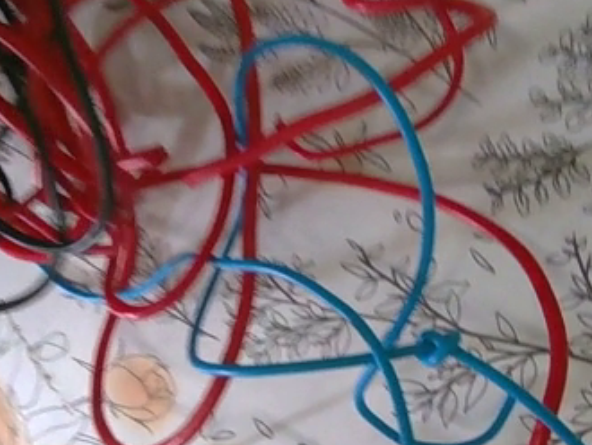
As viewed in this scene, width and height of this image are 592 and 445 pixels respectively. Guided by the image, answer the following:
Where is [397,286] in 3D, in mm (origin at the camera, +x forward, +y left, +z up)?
(139, -20, -13)

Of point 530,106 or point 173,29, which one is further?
point 173,29

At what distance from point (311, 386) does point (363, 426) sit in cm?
1.3

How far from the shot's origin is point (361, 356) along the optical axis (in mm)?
140

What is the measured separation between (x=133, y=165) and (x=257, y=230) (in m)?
0.030

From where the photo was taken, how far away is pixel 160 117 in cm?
15.4

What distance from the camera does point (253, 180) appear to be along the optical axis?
5.70 inches

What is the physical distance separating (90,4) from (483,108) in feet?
0.295

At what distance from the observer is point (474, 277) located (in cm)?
13.4

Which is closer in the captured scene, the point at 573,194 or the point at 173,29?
the point at 573,194

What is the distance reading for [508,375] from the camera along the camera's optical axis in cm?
13.3

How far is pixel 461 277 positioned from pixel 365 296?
0.020 metres

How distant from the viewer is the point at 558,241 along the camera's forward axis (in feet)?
0.424

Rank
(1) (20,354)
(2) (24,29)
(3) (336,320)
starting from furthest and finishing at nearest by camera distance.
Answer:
(1) (20,354) → (3) (336,320) → (2) (24,29)

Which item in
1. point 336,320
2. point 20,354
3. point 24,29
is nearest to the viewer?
point 24,29

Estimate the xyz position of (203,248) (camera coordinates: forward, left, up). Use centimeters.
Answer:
(15.0, 2.0, -0.6)

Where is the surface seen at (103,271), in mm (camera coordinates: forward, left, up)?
(161, 45, -12)

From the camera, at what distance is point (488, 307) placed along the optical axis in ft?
0.439

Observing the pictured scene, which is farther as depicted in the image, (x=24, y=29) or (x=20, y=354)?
(x=20, y=354)

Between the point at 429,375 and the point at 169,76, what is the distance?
0.274 ft

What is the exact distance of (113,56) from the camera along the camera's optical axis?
0.157 metres

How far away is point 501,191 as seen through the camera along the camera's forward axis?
132 millimetres

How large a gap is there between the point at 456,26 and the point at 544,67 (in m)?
0.018
